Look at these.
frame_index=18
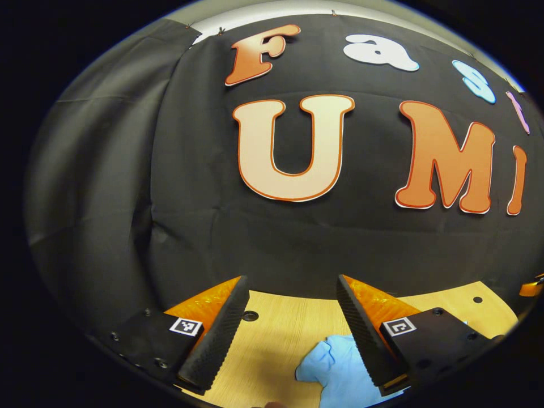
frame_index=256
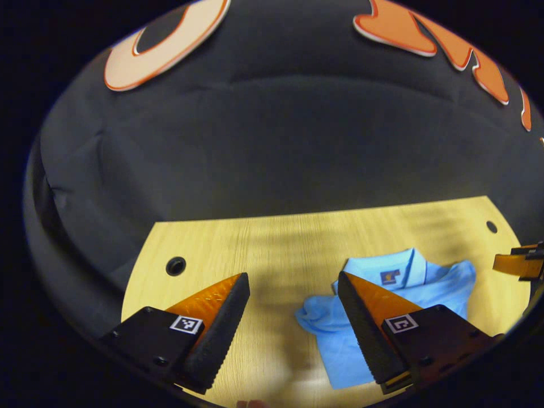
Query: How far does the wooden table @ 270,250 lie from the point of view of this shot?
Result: about 13.3 in
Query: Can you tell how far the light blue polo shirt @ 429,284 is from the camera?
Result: about 7.7 in
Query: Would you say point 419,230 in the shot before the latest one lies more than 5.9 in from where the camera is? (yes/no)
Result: yes
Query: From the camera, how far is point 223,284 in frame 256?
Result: about 4.5 in
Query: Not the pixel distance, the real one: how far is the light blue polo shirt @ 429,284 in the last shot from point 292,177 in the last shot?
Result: about 13.3 in
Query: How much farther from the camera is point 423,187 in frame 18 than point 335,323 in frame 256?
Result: 4.8 in
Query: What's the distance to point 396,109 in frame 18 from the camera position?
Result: about 12.4 in
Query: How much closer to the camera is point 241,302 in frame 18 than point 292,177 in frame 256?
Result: 7.3 in
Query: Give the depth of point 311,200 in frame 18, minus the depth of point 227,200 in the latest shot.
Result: 3.0 in
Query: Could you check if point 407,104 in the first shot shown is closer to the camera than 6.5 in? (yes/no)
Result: no
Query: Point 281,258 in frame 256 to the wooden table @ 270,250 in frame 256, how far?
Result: about 1.2 in
